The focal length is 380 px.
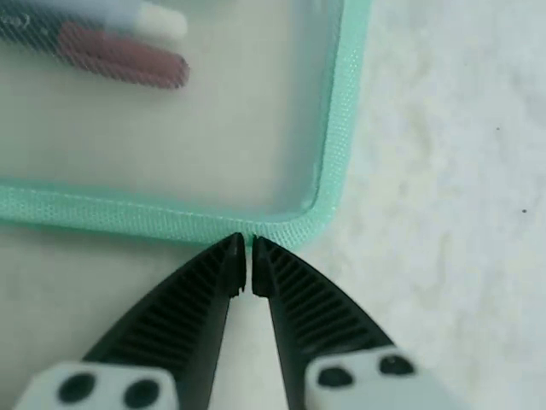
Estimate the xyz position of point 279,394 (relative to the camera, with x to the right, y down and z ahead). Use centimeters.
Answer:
(-0.1, 7.6, 15.6)

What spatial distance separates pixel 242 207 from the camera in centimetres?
16.0

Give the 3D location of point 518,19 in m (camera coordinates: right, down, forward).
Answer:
(0.116, -0.091, 0.188)

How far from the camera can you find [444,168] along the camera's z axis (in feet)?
0.588

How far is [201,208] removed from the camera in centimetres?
15.6

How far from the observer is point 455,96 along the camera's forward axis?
18.3 centimetres

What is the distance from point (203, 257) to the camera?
12.2 centimetres

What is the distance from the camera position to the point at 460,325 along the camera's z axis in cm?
17.3

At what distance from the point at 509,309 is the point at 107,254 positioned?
17.8 centimetres

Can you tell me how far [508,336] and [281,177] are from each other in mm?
127

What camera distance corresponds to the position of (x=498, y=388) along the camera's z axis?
17.3 centimetres

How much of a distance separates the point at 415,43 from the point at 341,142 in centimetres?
6.5

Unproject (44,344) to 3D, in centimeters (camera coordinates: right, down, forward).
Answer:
(-9.0, 5.3, 14.7)

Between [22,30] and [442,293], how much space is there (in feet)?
0.668

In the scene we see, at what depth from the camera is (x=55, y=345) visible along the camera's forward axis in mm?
147

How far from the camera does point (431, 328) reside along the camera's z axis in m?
0.171

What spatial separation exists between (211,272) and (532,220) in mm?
155

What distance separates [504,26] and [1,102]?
0.228 m
